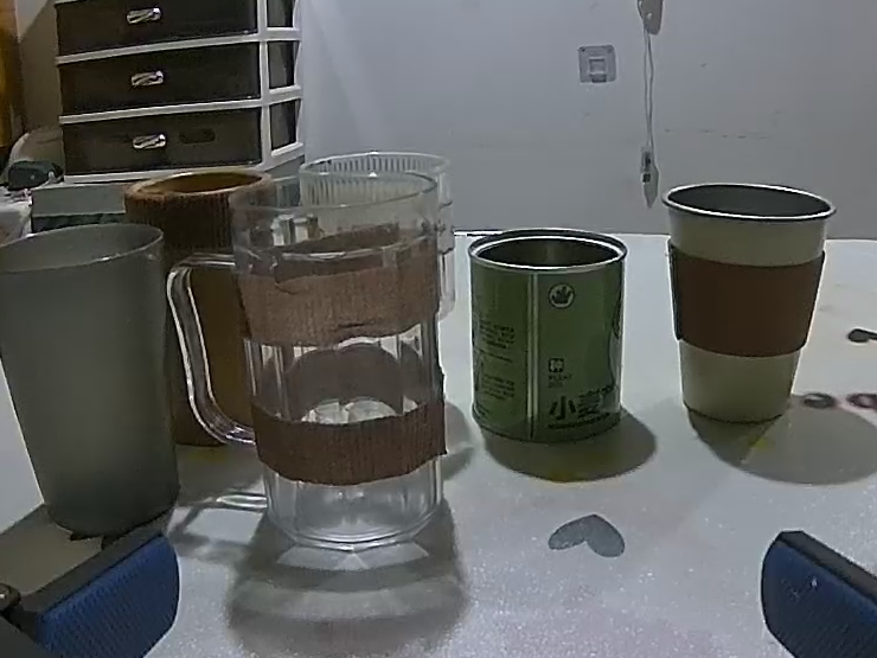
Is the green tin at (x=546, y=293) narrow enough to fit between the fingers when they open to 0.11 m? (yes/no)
yes
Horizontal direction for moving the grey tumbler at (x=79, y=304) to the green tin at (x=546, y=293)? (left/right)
right
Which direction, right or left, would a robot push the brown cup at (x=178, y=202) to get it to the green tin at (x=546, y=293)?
right
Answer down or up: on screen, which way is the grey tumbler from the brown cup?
down
